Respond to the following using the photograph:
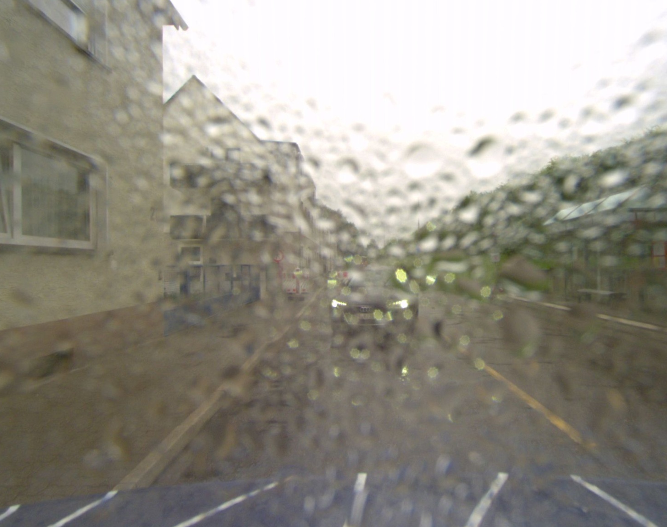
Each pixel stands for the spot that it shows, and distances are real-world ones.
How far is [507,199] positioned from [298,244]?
12.3 metres

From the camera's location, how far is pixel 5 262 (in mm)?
4772

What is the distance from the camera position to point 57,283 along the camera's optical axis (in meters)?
5.66

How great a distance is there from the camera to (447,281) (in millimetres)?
25711

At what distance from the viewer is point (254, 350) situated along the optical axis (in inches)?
310

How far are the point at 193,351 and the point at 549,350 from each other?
656cm

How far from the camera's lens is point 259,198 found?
984 inches

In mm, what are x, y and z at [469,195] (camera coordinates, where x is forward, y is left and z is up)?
(31500, -10707, 5239)

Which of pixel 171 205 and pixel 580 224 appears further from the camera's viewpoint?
pixel 171 205

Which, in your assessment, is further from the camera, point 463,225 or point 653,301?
point 463,225

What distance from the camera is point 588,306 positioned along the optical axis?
502 inches

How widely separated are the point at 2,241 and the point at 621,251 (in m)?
17.2

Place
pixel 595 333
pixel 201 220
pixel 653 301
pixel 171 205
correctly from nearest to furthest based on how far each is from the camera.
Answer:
1. pixel 595 333
2. pixel 653 301
3. pixel 201 220
4. pixel 171 205

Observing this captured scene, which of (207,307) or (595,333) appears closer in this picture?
(595,333)

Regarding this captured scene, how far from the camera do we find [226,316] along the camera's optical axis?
43.9 feet

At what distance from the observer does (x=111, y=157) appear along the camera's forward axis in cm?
691

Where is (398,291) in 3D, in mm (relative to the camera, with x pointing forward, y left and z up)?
(9560, -1563, -646)

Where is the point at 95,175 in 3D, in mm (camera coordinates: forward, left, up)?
(6662, 3589, 1339)

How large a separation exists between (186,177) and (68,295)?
1935 centimetres

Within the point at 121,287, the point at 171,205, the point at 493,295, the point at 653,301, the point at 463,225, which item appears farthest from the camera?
the point at 463,225

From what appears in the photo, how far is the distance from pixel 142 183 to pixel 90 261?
1.97 metres

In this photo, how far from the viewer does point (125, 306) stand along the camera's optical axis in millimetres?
7315

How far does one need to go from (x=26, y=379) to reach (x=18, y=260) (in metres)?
1.42
